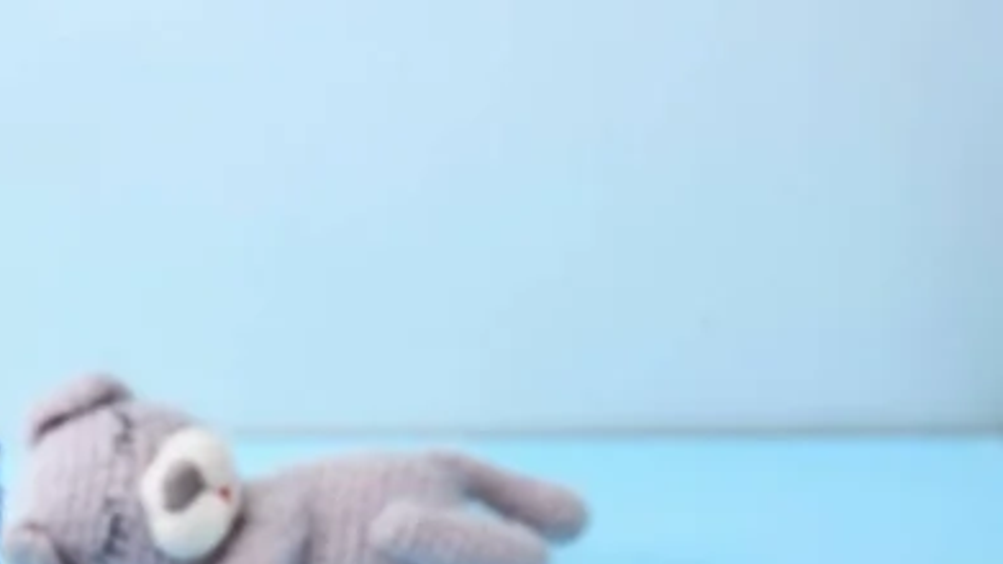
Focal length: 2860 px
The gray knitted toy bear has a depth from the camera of 0.780 metres.
